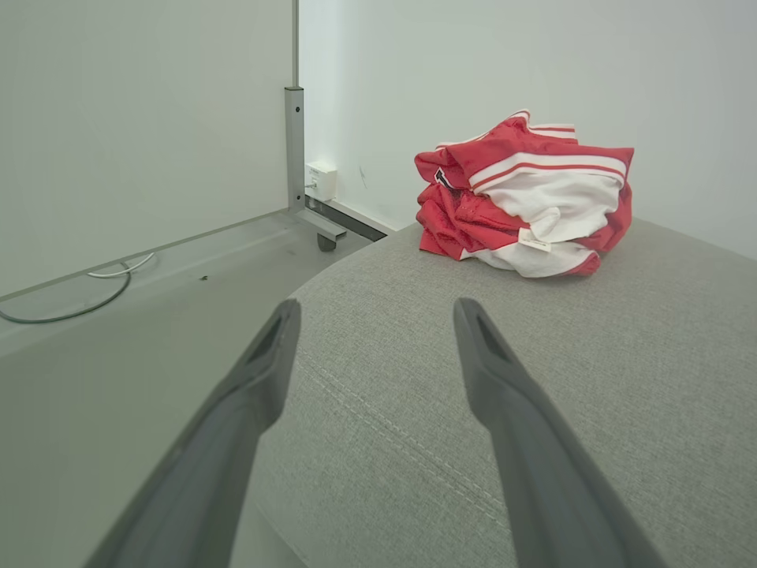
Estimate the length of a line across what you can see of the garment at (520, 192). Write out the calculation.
Actual size ≈ 20.8 cm
Endpoints: (416, 166), (631, 220)
Apparent size = sqrt((631 - 416)^2 + (220 - 166)^2) = 222 px
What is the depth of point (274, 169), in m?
0.838
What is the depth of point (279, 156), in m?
0.829
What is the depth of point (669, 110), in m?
0.564
